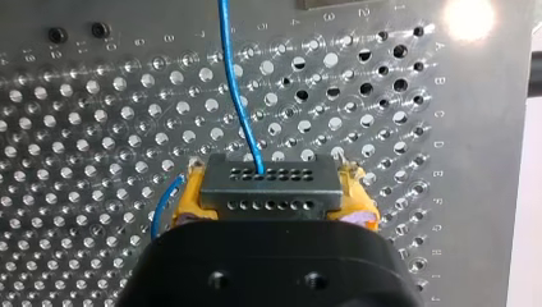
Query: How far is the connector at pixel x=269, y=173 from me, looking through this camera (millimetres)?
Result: 124
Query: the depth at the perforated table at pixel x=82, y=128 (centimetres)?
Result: 29.4
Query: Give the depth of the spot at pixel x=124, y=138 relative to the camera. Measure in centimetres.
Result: 29.3
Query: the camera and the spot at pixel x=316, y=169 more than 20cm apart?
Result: no
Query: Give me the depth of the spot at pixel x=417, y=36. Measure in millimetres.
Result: 242
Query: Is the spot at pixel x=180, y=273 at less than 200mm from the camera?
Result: yes
